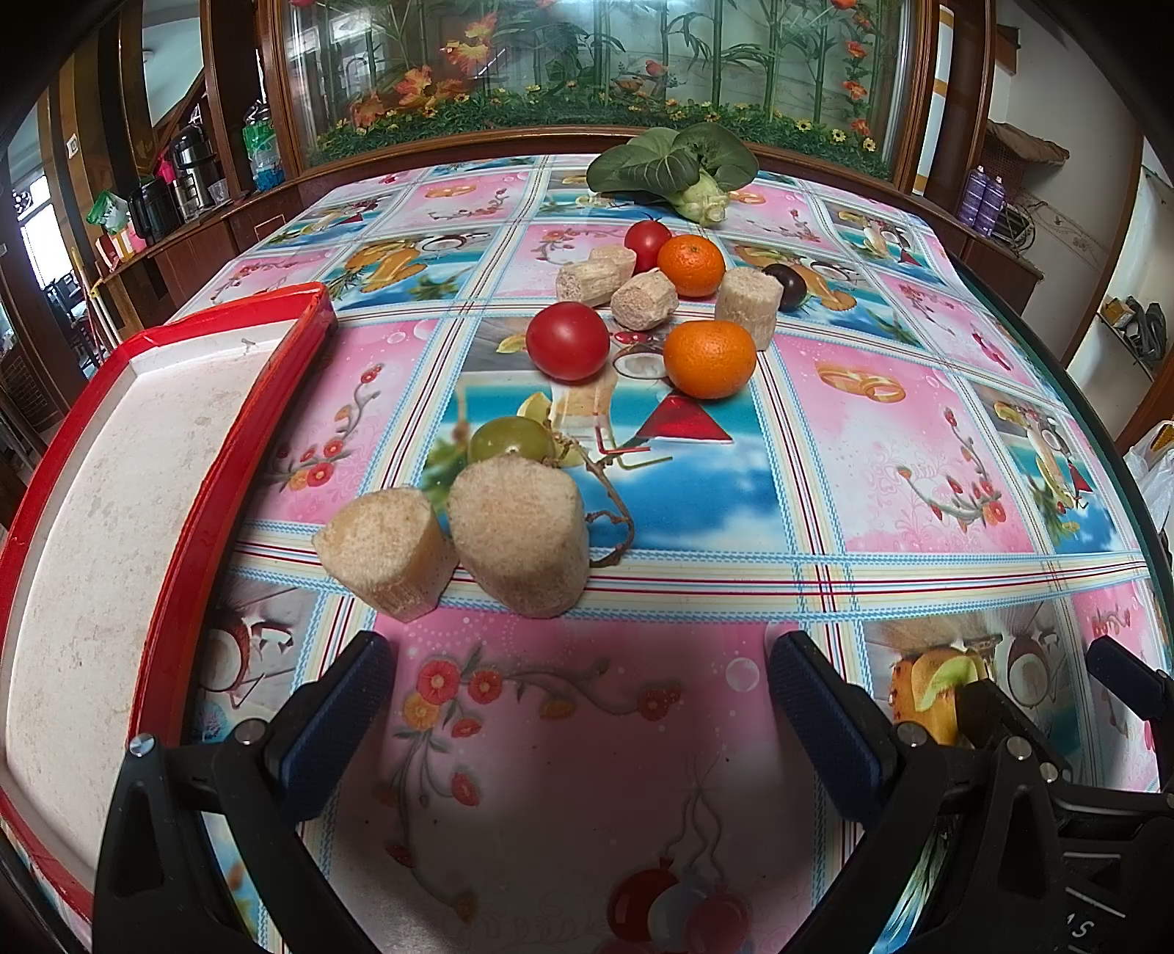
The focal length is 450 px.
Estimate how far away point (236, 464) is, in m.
0.124
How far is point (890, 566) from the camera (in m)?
0.125
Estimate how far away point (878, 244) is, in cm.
32.7
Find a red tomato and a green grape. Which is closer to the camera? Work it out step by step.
Red tomato: at (569, 343), depth ≈ 15.6 cm
Green grape: at (507, 435), depth ≈ 12.5 cm
Depths: 12.5 < 15.6
Closer: green grape
